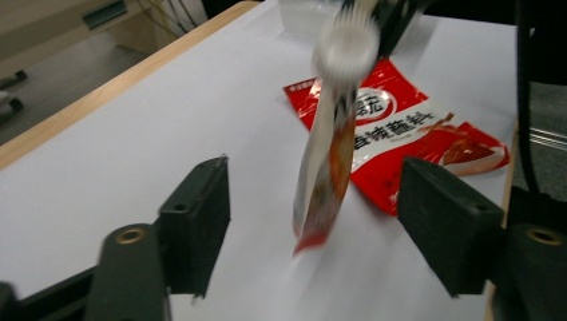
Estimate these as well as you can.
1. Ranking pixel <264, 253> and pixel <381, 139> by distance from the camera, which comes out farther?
Pixel <381, 139>, it's more distant.
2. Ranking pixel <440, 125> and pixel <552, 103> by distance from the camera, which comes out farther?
Pixel <552, 103>, it's more distant.
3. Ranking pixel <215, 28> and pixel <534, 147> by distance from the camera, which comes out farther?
Pixel <534, 147>, it's more distant.
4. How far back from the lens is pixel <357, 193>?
Approximately 281 mm.
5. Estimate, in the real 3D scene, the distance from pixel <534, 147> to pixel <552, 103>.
Straight line: 282 mm.
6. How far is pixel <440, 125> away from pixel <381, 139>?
Approximately 66 mm.
